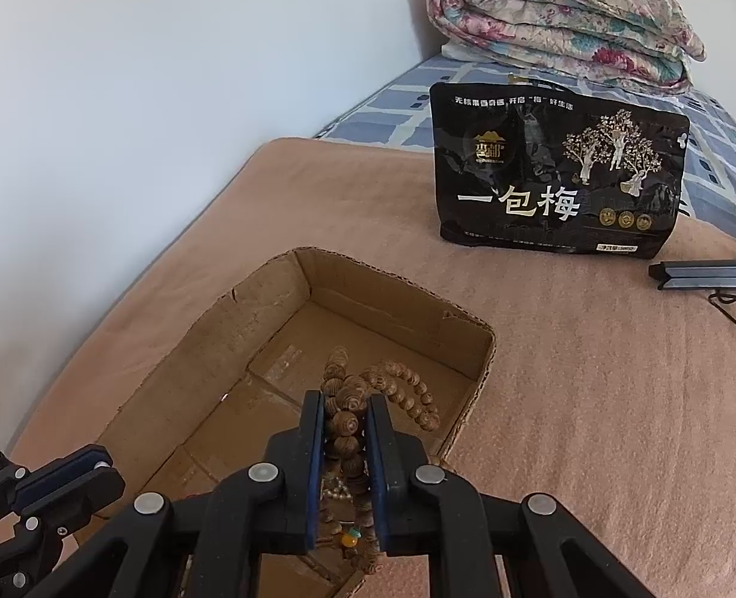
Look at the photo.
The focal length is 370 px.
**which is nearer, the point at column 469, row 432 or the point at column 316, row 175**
The point at column 469, row 432

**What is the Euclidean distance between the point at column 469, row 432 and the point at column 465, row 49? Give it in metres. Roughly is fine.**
Around 0.97m

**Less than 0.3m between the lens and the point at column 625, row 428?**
Yes

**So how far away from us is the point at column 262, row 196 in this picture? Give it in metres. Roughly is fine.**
Around 0.44m

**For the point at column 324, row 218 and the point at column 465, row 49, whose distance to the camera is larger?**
The point at column 465, row 49

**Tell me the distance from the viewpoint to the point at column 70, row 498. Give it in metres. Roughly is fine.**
Around 0.10m

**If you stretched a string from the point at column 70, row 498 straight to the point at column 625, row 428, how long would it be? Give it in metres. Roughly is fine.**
Around 0.32m

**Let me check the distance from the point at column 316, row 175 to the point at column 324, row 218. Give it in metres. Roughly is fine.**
Around 0.10m

